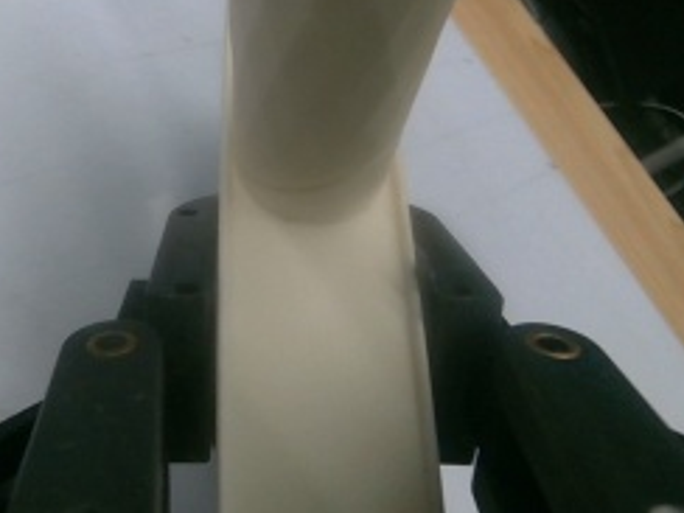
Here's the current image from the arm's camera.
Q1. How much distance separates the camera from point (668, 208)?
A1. About 340 millimetres.

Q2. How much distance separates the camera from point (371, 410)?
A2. About 78 millimetres.

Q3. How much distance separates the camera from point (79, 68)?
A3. About 169 millimetres.

